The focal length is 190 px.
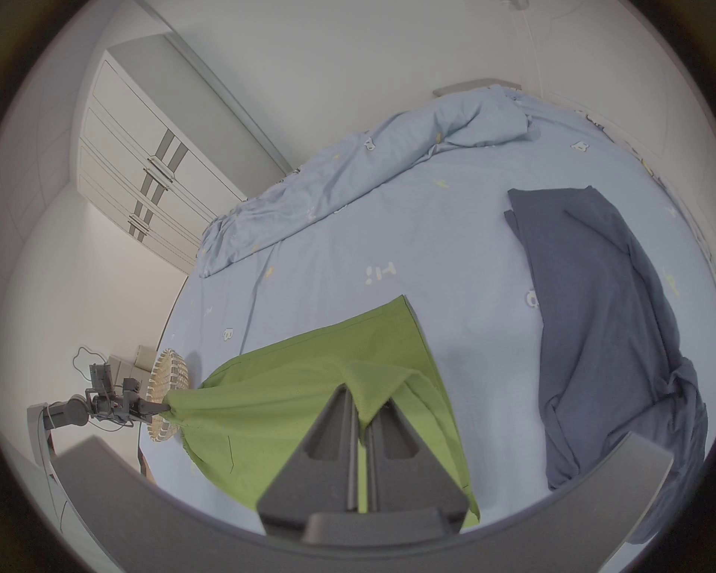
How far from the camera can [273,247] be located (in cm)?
52.3

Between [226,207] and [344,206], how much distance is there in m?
1.072

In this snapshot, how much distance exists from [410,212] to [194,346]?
28.31 inches

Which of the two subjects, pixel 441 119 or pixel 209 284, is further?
pixel 209 284

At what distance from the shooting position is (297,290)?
367 millimetres

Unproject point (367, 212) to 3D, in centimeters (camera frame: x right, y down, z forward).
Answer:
(1.9, -15.7, 39.4)

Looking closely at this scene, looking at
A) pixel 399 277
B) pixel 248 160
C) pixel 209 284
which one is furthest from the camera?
pixel 248 160

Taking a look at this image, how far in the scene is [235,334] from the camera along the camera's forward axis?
39.8cm

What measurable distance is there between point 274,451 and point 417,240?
1.210ft

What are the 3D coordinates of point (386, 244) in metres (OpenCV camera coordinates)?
(0.048, -0.071, 0.319)

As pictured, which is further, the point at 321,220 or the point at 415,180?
the point at 321,220

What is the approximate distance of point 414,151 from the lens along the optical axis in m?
0.393

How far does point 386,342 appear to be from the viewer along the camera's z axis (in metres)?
0.231

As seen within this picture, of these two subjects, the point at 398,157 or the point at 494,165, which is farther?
the point at 398,157

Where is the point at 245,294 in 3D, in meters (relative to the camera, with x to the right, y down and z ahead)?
(-0.295, 0.021, 0.464)

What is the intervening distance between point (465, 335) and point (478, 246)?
0.417 feet

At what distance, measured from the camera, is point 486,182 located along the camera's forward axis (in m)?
0.286

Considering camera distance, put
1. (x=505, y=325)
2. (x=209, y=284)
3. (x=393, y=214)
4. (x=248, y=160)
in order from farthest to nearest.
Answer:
(x=248, y=160) > (x=209, y=284) > (x=393, y=214) > (x=505, y=325)

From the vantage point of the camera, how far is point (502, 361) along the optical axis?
0.161 meters

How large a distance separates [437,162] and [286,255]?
0.424 metres

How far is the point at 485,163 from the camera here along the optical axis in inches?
12.22

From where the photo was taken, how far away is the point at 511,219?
223 millimetres

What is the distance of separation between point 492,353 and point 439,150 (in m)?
0.467
